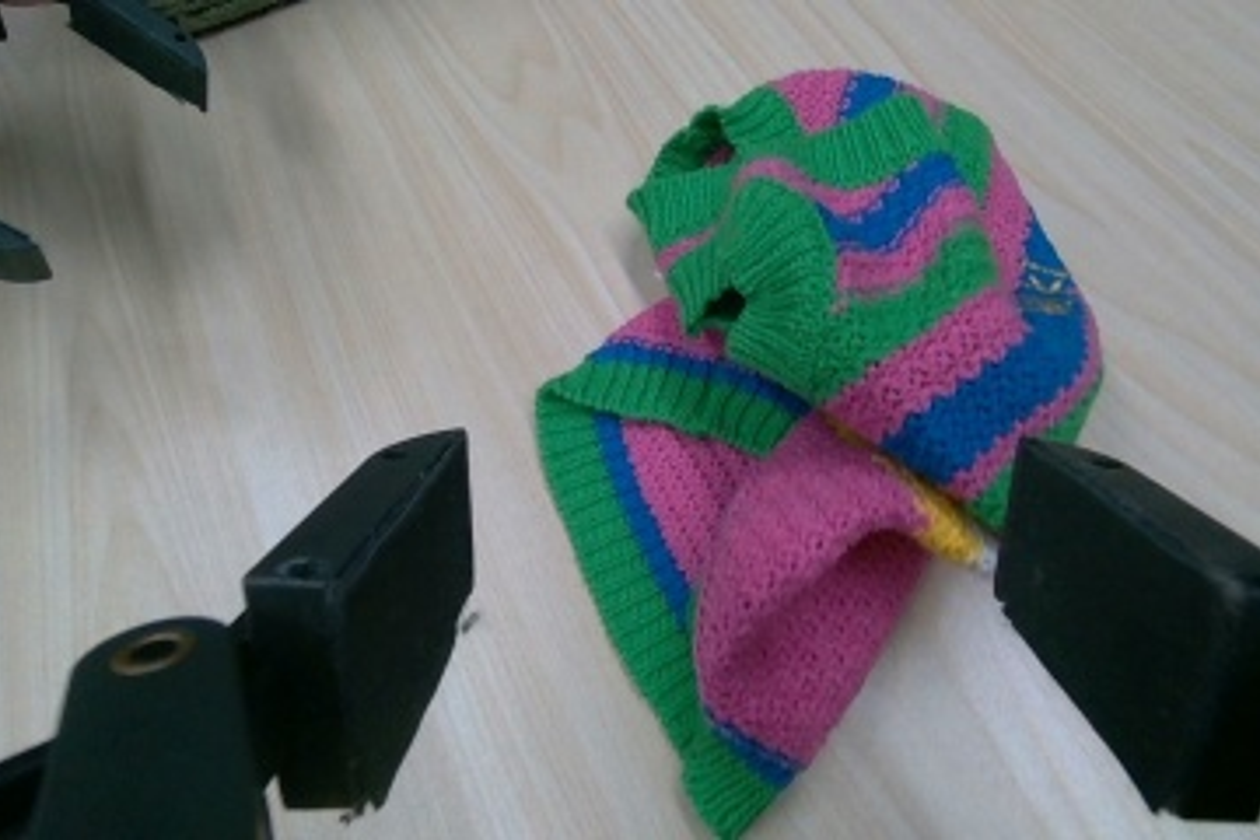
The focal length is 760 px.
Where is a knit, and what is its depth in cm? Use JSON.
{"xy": [757, 512], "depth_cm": 16.8}
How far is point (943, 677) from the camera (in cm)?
18.4
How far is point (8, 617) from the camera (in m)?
0.212
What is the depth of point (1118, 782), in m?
0.171
